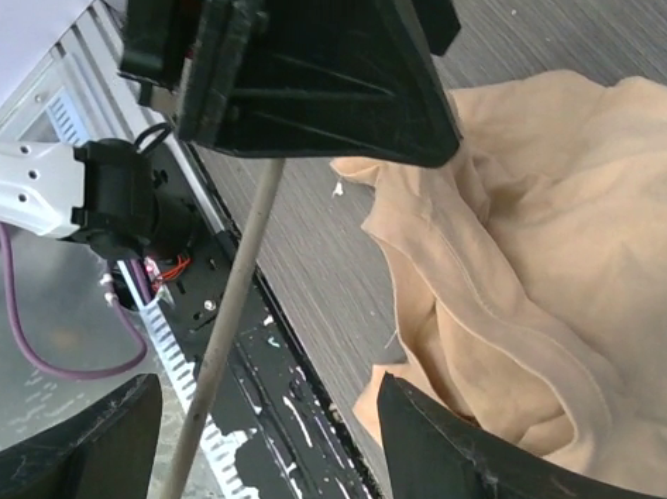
the cloth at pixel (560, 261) from gripper fingertips	10 inches
